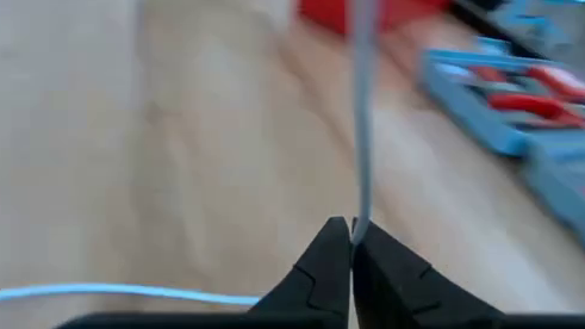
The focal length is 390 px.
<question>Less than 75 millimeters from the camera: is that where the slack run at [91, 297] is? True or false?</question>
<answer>false</answer>
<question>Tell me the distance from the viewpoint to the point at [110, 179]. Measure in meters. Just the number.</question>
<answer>0.170</answer>
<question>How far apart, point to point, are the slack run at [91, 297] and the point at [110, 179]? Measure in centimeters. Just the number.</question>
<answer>5.6</answer>
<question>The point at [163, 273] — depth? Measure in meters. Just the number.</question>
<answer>0.142</answer>
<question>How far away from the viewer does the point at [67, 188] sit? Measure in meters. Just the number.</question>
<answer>0.161</answer>
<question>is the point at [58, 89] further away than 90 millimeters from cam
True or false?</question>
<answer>true</answer>
